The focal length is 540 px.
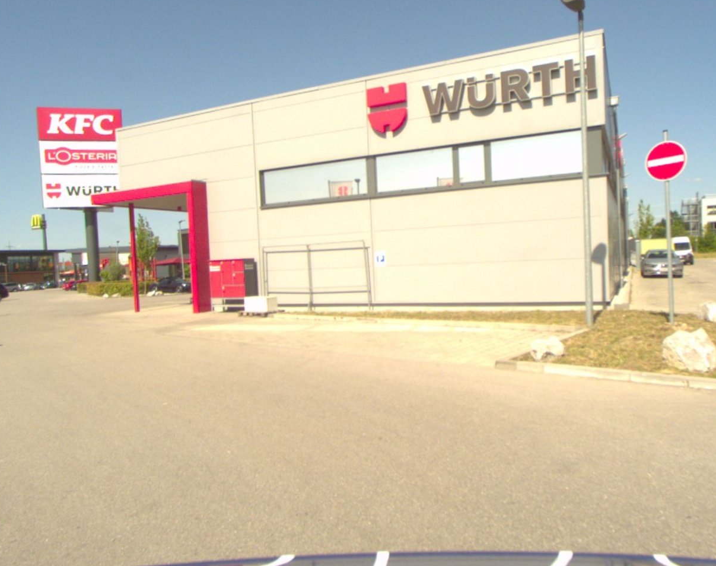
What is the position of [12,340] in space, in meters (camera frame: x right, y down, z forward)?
(-9.24, 1.53, 14.98)

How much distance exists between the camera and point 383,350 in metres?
9.53

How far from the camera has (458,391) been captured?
6295mm

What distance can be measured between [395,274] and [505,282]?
3.11m

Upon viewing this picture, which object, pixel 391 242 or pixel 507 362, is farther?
pixel 391 242

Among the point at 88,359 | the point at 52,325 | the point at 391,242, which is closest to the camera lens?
the point at 88,359

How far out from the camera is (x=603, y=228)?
12.7m

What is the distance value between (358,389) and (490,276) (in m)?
7.95

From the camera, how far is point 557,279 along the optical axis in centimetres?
1319

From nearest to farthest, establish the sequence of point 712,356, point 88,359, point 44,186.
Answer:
point 712,356
point 88,359
point 44,186

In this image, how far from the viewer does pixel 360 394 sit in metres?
6.62

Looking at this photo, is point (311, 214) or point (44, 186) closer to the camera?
point (311, 214)

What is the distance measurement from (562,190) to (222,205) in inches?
420

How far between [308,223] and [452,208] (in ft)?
14.9

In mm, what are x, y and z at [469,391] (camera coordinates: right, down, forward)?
(1318, 1272, 6278)

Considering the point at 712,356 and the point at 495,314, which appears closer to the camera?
the point at 712,356

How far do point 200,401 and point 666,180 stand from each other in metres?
7.40

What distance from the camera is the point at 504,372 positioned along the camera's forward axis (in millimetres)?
6770

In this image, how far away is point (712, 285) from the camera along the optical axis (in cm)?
1952

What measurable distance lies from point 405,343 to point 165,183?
12.7 meters

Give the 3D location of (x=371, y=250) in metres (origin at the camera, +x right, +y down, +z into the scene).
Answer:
(0.41, -0.94, 15.56)

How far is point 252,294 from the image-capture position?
56.5 feet

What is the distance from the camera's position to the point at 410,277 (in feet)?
49.2
